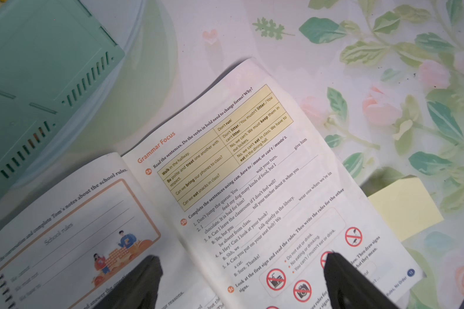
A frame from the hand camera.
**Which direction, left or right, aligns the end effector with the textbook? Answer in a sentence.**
Aligning the TCP with the textbook requires a shift to the left.

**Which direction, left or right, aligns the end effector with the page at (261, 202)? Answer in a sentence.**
Aligning the TCP with the page at (261, 202) requires a shift to the right.

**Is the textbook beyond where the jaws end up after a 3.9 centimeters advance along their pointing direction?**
yes

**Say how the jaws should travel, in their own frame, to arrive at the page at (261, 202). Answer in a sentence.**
The TCP reaches the page at (261, 202) after a tool-frame translation of 1.6 centimeters to the right, 4.8 centimeters down and 8.1 centimeters forward.

